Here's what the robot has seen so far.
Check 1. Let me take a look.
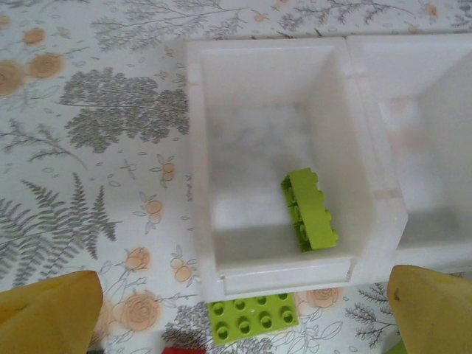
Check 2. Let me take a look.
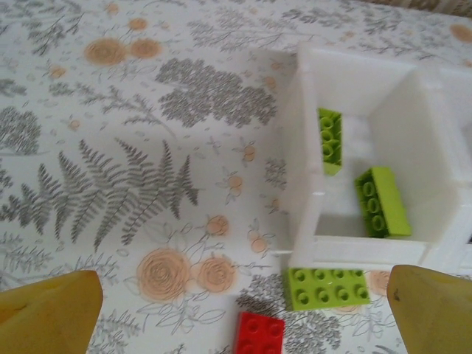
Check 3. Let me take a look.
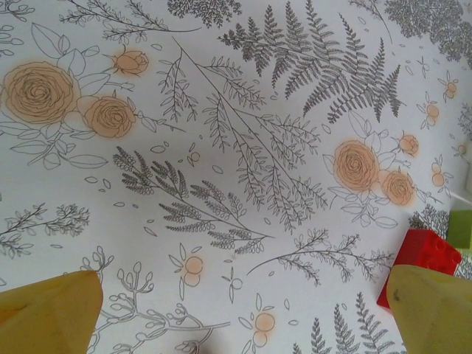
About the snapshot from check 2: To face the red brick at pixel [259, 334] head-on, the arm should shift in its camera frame down.
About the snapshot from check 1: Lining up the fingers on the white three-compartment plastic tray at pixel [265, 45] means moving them 18 mm to the right and 67 mm up.
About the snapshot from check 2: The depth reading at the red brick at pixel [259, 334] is 198 mm.
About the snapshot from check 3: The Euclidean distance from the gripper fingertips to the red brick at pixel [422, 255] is 165 mm.
